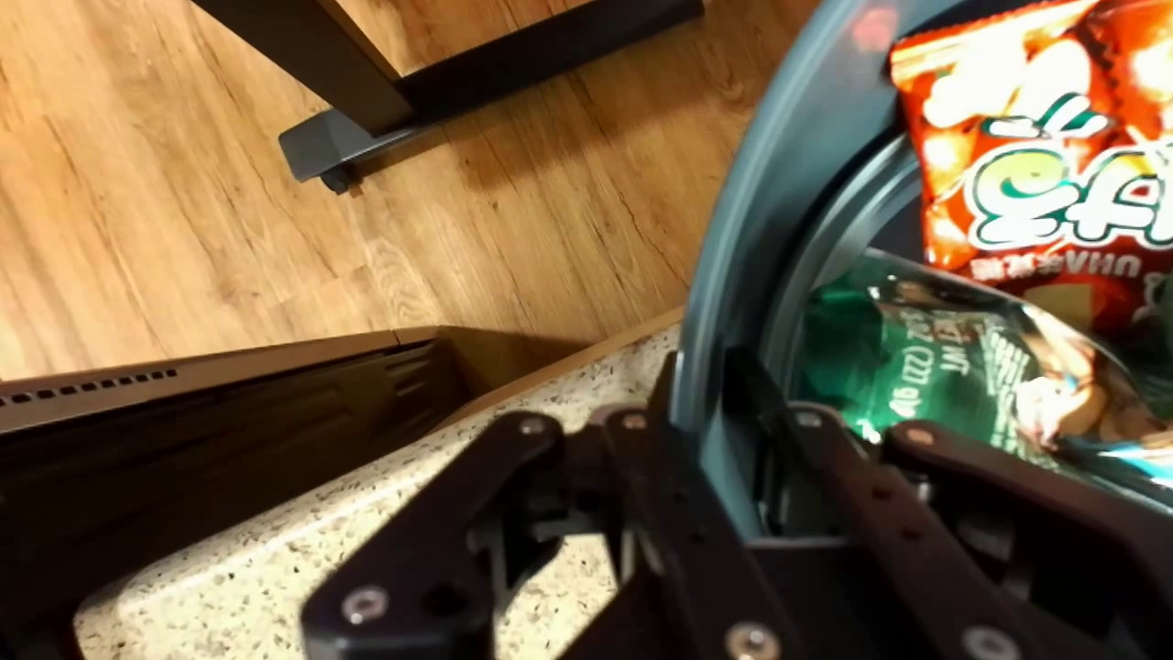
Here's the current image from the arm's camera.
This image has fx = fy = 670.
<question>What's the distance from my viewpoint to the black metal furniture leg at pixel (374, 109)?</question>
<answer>90.6 cm.</answer>
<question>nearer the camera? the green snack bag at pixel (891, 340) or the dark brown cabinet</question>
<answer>The green snack bag.</answer>
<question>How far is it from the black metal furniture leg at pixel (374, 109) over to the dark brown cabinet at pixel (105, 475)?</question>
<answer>70.4 cm.</answer>
